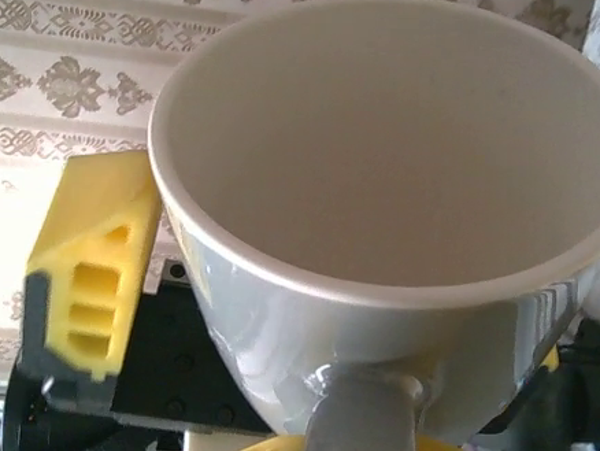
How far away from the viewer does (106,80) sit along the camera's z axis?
0.64 metres

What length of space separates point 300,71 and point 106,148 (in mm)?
595

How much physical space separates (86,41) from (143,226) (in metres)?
0.58

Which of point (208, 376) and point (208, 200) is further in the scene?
point (208, 376)

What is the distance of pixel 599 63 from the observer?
1.738ft

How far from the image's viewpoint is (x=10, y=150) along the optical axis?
0.66m

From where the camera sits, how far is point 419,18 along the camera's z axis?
10.7 centimetres

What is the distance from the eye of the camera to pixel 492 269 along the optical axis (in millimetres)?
114

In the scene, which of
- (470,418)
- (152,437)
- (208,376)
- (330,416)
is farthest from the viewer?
(152,437)

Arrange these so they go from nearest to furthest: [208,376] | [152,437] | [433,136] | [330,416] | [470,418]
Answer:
[330,416] < [470,418] < [433,136] < [208,376] < [152,437]

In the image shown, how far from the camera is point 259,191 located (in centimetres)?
11.5

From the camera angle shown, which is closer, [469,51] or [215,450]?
[469,51]

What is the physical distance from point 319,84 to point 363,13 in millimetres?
17

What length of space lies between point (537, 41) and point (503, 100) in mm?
12

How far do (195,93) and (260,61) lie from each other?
0.02 m

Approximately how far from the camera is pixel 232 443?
19.2 cm

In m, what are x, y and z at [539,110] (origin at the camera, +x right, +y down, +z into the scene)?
(0.046, -0.022, 0.100)

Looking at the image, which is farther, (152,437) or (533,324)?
(152,437)

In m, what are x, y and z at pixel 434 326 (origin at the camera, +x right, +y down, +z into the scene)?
(0.017, 0.013, 0.066)

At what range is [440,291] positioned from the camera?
0.06 meters

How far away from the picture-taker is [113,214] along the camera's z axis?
0.398 ft

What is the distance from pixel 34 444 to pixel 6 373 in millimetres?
605

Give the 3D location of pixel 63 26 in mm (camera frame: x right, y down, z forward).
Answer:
(-262, -220, 620)
